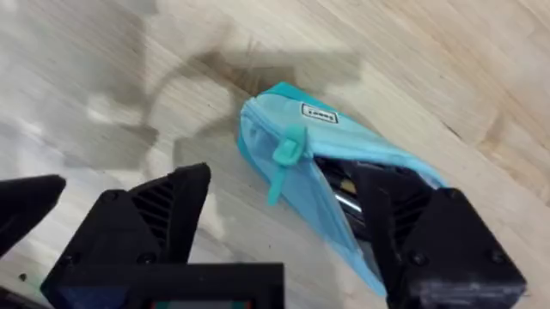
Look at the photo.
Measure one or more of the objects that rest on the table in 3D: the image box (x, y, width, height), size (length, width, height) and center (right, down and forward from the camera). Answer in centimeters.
light blue pencil case: [238, 82, 206, 214]; [17.2, 9.3, 11.0]; [4.6, 1.5, 26.1] cm

